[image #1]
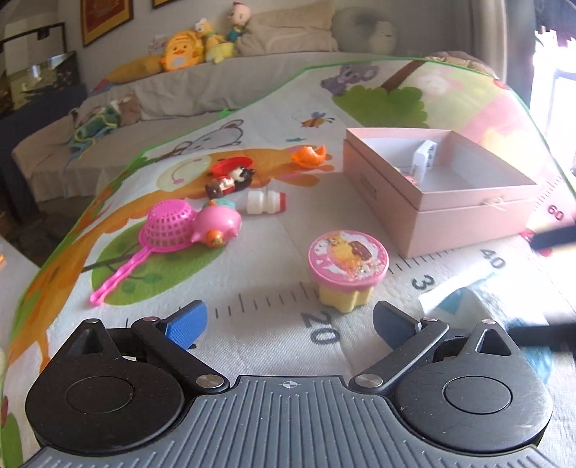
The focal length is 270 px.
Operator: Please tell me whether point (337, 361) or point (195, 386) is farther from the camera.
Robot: point (337, 361)
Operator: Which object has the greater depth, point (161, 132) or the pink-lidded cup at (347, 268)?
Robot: point (161, 132)
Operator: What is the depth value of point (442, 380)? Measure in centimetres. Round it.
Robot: around 6 cm
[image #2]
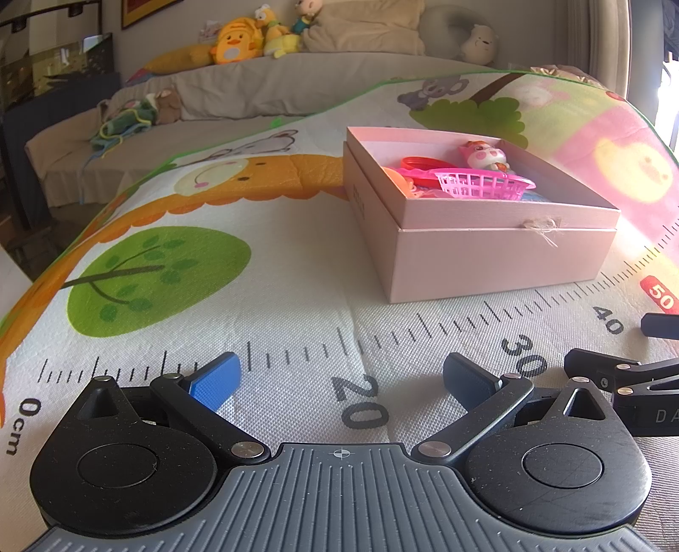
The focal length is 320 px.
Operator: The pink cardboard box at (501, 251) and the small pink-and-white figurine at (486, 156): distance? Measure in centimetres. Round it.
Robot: around 17 cm
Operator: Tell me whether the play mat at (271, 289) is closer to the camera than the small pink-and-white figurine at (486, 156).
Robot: yep
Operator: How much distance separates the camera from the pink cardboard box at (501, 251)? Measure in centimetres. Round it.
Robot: around 18 cm
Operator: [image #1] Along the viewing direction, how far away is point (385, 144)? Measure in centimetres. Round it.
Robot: around 36 cm
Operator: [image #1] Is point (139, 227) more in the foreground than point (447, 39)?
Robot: yep
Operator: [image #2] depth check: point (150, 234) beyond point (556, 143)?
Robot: nope
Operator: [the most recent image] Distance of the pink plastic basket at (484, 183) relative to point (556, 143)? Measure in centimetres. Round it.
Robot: around 29 cm
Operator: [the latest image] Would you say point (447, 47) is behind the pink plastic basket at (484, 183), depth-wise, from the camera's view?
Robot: yep
